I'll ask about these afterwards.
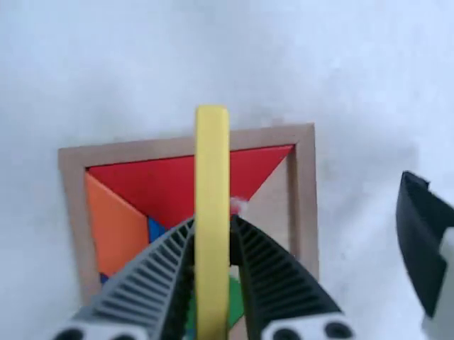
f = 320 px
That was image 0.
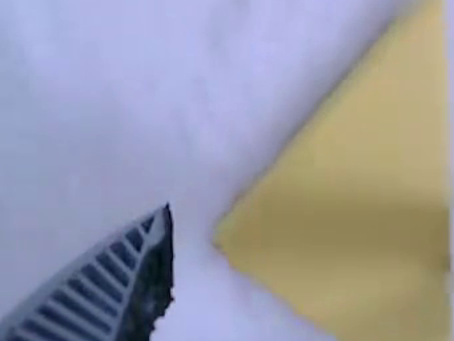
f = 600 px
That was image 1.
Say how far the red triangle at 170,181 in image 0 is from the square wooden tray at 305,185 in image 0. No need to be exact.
Around 7 centimeters.
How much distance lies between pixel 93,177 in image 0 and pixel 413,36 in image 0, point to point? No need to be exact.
Around 18 centimeters.
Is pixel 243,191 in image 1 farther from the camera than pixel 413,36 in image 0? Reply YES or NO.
NO.
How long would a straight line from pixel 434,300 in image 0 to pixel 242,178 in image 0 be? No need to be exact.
Around 9 centimeters.
